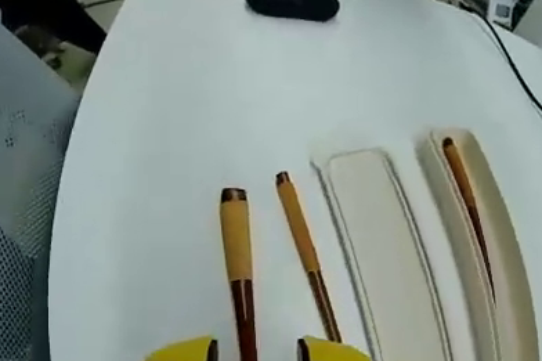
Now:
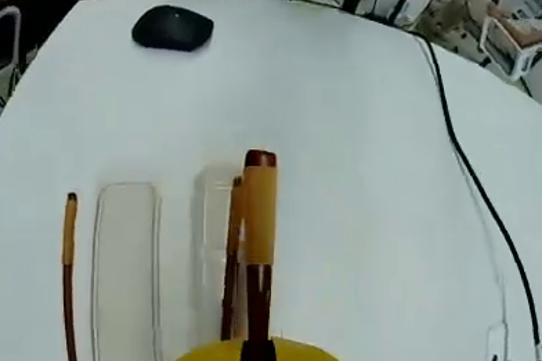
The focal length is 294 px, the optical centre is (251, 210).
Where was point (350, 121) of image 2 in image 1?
[475, 85]
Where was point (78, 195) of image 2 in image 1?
[285, 174]
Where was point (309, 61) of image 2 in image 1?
[421, 34]
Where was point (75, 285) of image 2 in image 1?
[330, 291]
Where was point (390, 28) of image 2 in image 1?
[447, 5]
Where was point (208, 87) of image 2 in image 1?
[364, 55]
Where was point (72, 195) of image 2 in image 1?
[280, 174]
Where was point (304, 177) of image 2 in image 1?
[476, 134]
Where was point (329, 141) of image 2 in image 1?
[474, 103]
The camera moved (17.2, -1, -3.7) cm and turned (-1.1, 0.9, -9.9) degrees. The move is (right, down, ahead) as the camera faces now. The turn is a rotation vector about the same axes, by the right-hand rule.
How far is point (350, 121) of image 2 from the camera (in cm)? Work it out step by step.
In image 1: (475, 85)
Lens distortion: too large to triangulate
Depth ≈ 27.8 cm
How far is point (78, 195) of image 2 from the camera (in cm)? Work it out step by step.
In image 1: (285, 174)
Lens distortion: too large to triangulate
Depth ≈ 22.0 cm
